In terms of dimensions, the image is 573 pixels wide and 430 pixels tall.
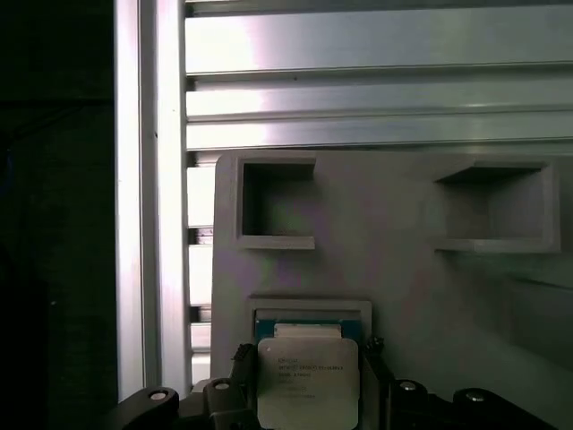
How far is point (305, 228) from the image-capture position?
0.578 feet

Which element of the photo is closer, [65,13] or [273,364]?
[273,364]

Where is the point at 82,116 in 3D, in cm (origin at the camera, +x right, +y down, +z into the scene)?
(-59.7, -30.6, 103.6)

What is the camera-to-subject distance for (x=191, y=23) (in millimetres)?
187

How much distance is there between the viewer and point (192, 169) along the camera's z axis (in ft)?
0.604

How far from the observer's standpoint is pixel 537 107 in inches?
7.17

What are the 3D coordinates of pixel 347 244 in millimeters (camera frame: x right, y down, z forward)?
(31, 12, 175)

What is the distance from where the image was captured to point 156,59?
0.188 metres

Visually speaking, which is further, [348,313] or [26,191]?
[26,191]

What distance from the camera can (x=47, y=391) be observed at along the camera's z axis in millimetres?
1017

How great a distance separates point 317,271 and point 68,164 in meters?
1.095

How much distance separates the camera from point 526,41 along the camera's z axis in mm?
182

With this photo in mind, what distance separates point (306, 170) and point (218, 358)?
0.332 ft

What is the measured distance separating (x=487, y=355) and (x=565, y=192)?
8.9 cm

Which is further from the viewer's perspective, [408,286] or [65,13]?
[65,13]

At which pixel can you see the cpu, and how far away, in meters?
(306, 381), 0.149 meters

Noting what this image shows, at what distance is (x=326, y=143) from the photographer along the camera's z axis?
183 mm

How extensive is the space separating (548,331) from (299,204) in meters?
0.119
